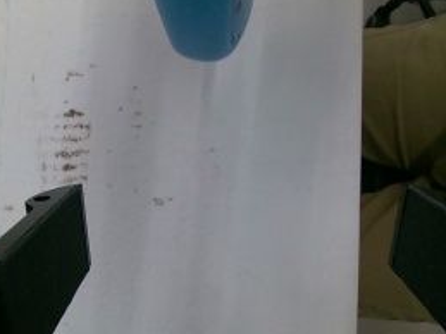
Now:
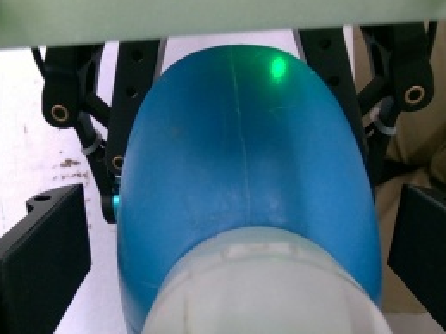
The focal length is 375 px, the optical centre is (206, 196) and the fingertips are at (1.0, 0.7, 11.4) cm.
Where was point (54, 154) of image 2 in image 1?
[59, 103]
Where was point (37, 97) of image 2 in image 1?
[49, 46]
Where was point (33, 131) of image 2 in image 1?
[41, 80]
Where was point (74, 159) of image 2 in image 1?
[78, 110]
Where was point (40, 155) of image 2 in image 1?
[44, 104]
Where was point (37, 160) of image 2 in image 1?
[40, 109]
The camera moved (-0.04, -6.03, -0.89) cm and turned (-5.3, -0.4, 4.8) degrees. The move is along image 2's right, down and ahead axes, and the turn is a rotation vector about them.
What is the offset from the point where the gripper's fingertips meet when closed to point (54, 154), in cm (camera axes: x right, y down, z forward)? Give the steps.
In image 1: (59, 103)
Lens distortion: small
Corrected for the turn = (59, 103) rotated by (5.3, 0.4, -4.8) degrees = (49, 79)
Shift in y = 79 - 154 = -75 px
Pixels from centre = 79 - 196 = -117 px
Depth = (focal length × move down - pixels from centre × move ahead) / shift = (375 × (-6.03) - (-117) × (-0.89)) / (-75) = (-2261.25 - 104.13) / (-75) = -2365.38 / (-75) = 31.5 cm
Right of the camera ≈ -12.9 cm
Down from the camera ≈ -3.6 cm
From the fingertips = (right, down, depth) - fingertips = (-12.9, -3.6, 31.5) - (1.0, 0.7, 11.4) = (-13.9, -4.3, 20.1) cm
Would closing now pinch that exact spot? no
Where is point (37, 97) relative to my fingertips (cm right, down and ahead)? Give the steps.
In image 1: (49, 46)
Lens distortion: small
Corrected for the turn = (49, 46) rotated by (5.3, 0.4, -4.8) degrees = (32, 19)
Shift in y = 19 - 97 = -78 px
Pixels from centre = 19 - 196 = -177 px
Depth = (focal length × move down - pixels from centre × move ahead) / shift = (375 × (-6.03) - (-177) × (-0.89)) / (-78) = (-2261.25 - 157.53) / (-78) = -2418.78 / (-78) = 31.0 cm
Right of the camera ≈ -14.1 cm
Down from the camera ≈ -8.3 cm
From the fingertips = (right, down, depth) - fingertips = (-14.1, -8.3, 31.0) - (1.0, 0.7, 11.4) = (-15.1, -9.0, 19.6) cm
Would closing now pinch that exact spot? no
